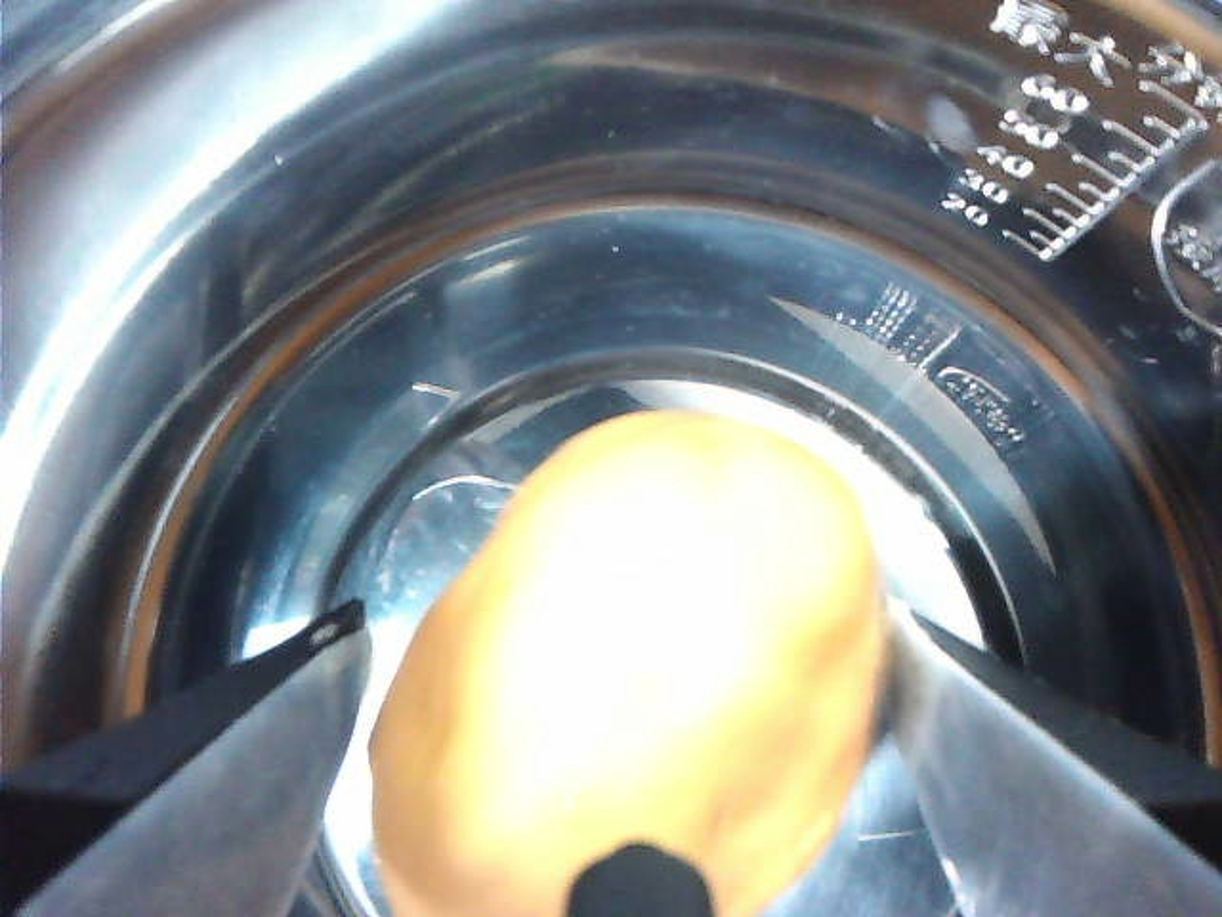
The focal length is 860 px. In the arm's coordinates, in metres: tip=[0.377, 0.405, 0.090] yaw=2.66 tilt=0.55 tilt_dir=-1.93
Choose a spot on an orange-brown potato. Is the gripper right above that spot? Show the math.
Orange-brown potato: pixel (646, 667)
Where the gripper would land: (625, 622)
Gap right in the picture ≈ 0.005 m
Gap up in the picture ≈ -0.004 m
Picture right, in the arm's axes = (cos(yaw), sin(yaw)) = (cos(2.66), sin(2.66)) = (-0.886, 0.463)
Picture up, in the arm's axes = (-sin(yaw), cos(yaw)) = (-0.463, -0.886)
Move = gap right × picture right + gap up × picture up = 0.005 × (-0.886, 0.463) + (-0.004) × (-0.463, -0.886) = (-0.003, 0.006) m
New position = tip + move = (0.377, 0.405) + (-0.003, 0.006) = (0.374, 0.411) m
Length of the move = √((-0.003)² + 0.006²) = 0.007 m
Lined up (within 0.02 m)? 0.007 < 0.02, so yes
